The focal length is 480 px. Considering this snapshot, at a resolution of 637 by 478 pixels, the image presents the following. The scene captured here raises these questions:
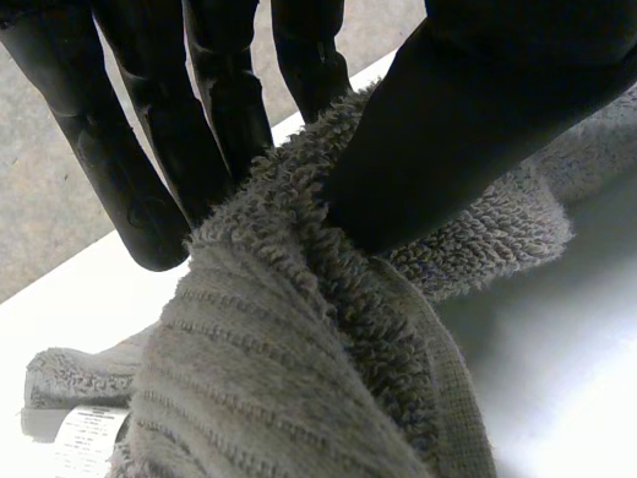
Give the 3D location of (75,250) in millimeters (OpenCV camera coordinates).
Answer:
(-360, 17, 691)

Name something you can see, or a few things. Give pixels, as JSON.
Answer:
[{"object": "white label", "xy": [82, 435]}]

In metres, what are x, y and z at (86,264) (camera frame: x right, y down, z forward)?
(-0.317, 0.034, 0.637)

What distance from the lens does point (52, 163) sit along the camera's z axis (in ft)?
2.155

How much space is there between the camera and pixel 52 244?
0.676m

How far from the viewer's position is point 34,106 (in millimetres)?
635

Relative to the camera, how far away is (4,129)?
2.042ft

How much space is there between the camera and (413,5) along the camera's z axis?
0.880 meters

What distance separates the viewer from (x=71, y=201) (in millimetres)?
678

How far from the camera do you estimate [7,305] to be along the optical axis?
629 millimetres

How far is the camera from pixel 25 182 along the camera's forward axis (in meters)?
0.646
